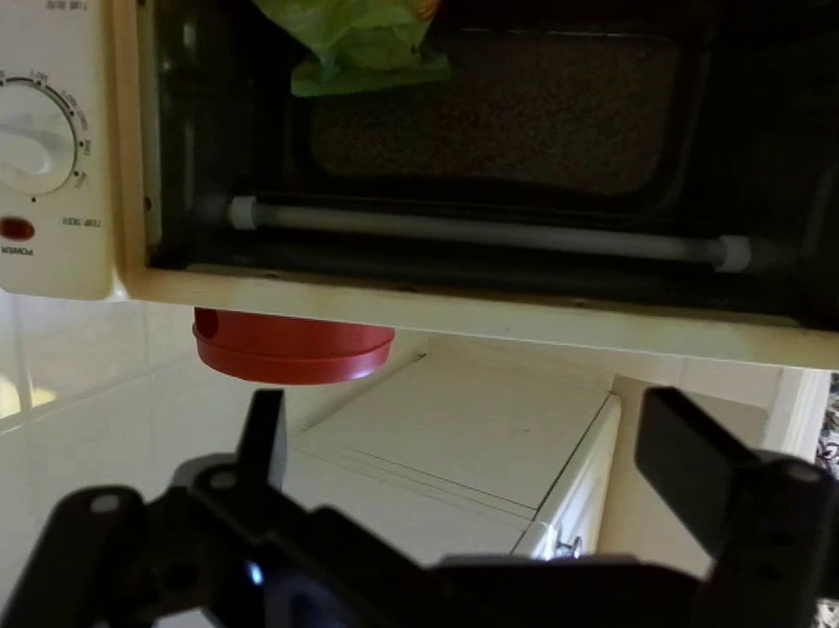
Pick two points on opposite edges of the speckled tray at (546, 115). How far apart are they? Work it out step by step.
Actual size ≈ 20.3 cm
Opposite edges: (349, 96), (665, 119)
Apparent size = sqrt((665 - 349)^2 + (119 - 96)^2) = 317 px
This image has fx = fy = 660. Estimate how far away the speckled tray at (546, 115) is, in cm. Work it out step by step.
Distance = focal length * actual size / apparent size = 660 * 20.3 / 317 = 42.3 cm
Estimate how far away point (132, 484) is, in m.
0.562
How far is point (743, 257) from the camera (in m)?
0.314
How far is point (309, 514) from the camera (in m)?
0.098
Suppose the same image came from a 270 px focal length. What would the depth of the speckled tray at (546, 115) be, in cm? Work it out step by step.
Distance = focal length * actual size / apparent size = 270 * 20.3 / 317 = 17.3 cm
